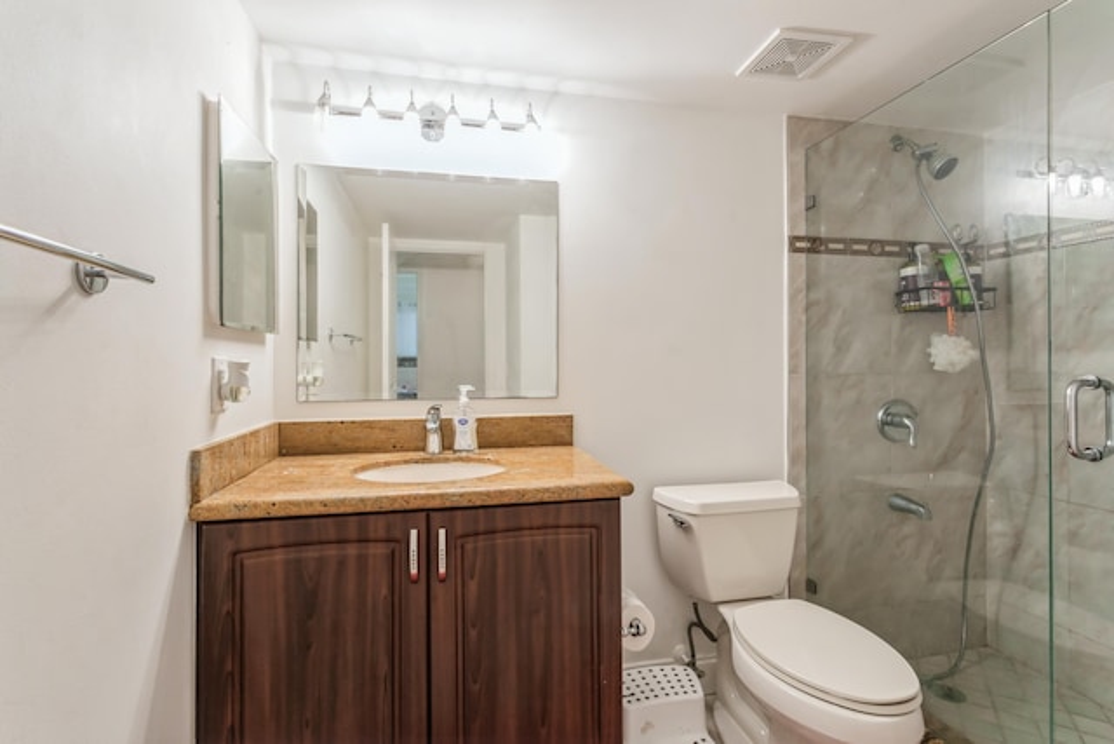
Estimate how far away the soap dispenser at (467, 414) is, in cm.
174.6
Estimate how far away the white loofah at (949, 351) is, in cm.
180.1
